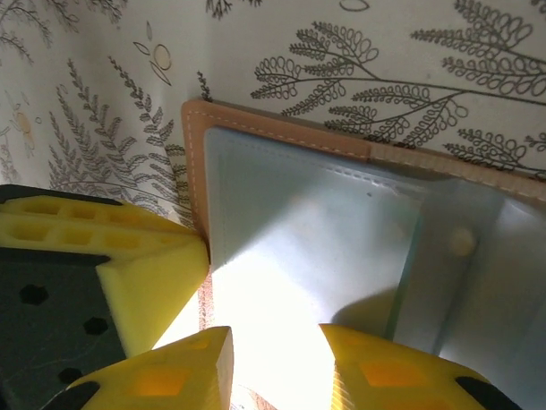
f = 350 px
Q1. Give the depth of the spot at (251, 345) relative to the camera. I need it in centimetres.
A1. 12.2 centimetres

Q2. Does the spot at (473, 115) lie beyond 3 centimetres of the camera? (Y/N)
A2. Y

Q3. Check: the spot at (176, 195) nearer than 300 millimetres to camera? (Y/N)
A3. Y

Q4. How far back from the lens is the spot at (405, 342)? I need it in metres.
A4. 0.084 metres

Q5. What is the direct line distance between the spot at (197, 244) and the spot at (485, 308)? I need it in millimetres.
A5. 83 millimetres

